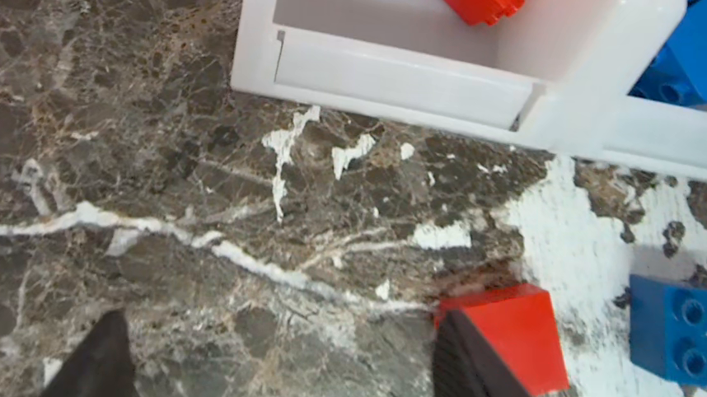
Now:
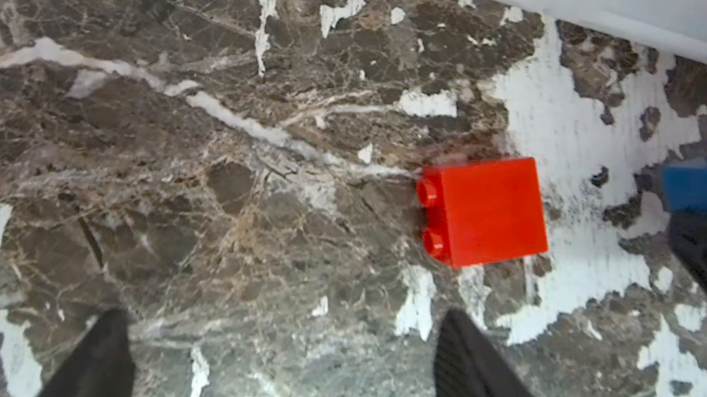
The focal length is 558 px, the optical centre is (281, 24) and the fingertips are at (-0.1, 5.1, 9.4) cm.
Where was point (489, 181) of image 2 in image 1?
[503, 317]
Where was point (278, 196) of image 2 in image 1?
[300, 337]
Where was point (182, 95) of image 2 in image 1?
[208, 246]
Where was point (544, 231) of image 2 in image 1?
[563, 361]
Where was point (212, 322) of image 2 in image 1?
out of view
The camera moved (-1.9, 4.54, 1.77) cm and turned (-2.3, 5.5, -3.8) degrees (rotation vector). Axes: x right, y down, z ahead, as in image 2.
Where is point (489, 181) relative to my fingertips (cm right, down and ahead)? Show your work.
Match in image 1: (503, 317)
Lens distortion: small, but non-square pixels can throw off triangulation
Depth by eye ≈ 19.9 cm
Right of the camera ≈ 7.4 cm
Down from the camera ≈ 5.2 cm
Offset = (right, down, depth) − fingertips = (7.4, 5.2, 19.9) − (-0.1, 5.1, 9.4) = (7.5, 0.1, 10.5) cm
Between the fingers? no
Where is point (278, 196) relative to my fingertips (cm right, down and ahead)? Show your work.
Match in image 1: (300, 337)
Lens distortion: small, but non-square pixels can throw off triangulation
Depth by eye ≈ 19.9 cm
Right of the camera ≈ -0.1 cm
Down from the camera ≈ 5.7 cm
Offset = (right, down, depth) − fingertips = (-0.1, 5.7, 19.9) − (-0.1, 5.1, 9.4) = (0.0, 0.6, 10.5) cm
Between the fingers? no
